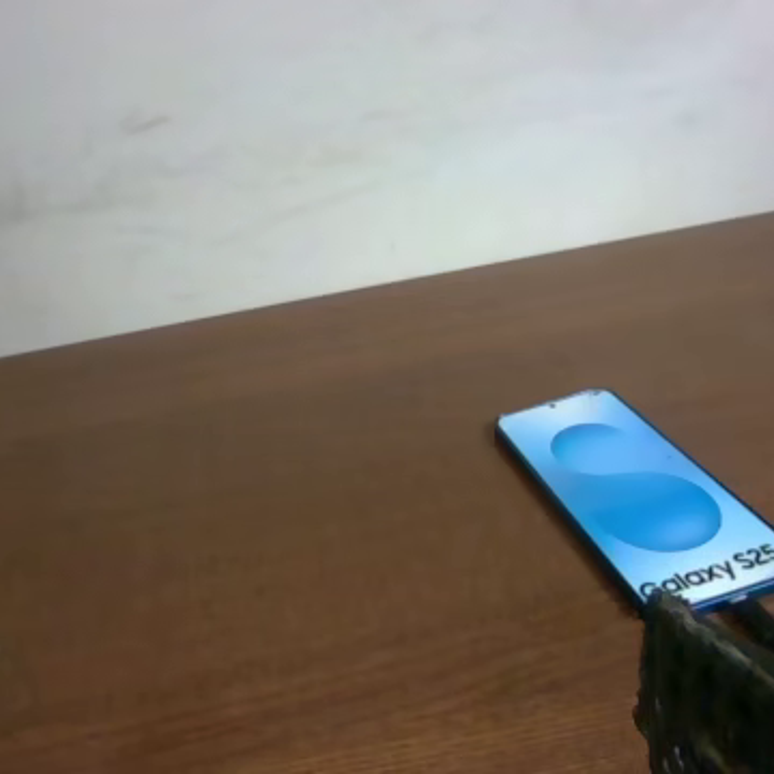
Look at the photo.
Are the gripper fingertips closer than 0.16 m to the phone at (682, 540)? No
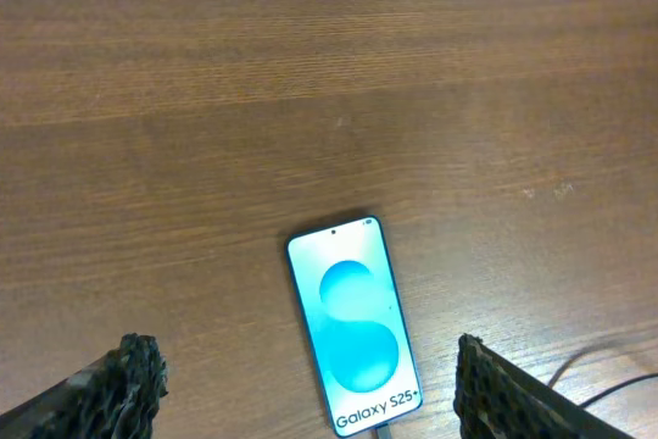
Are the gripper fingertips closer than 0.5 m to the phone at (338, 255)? Yes
